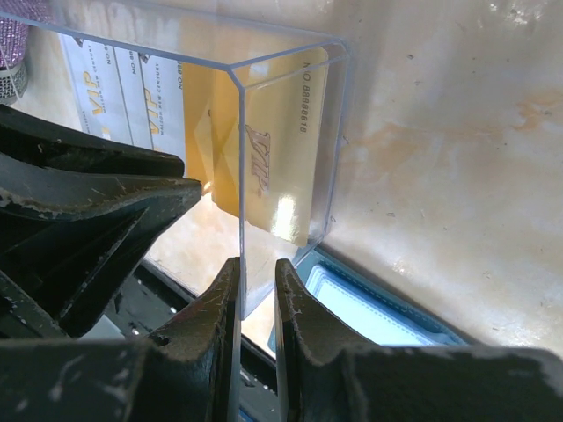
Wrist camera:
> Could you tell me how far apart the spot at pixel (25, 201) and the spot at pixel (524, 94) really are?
13.2cm.
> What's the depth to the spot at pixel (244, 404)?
32.1cm.
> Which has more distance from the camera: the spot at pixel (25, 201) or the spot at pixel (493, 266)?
The spot at pixel (493, 266).
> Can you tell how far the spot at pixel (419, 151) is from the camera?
13.8cm.
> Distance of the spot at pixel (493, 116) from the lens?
11.9cm.
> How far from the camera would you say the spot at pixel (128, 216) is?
13.1cm.
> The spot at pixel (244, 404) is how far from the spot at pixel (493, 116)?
29.7cm.
